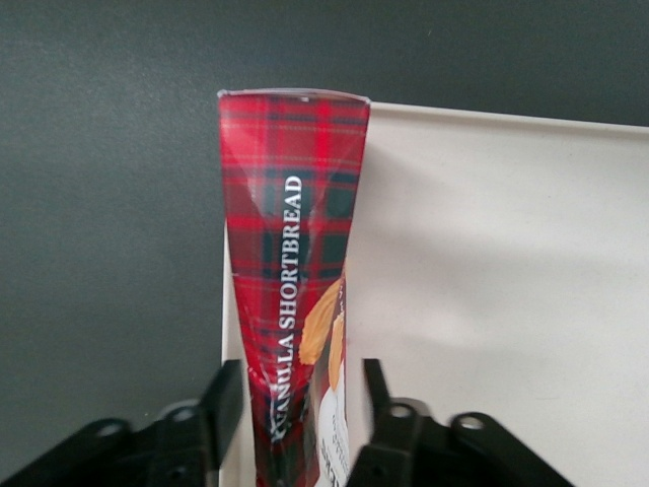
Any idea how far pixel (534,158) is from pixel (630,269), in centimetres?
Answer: approximately 9.0 centimetres
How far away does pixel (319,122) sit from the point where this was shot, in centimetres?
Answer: approximately 10.0 centimetres
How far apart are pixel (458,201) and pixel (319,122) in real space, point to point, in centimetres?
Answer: approximately 13.8 centimetres
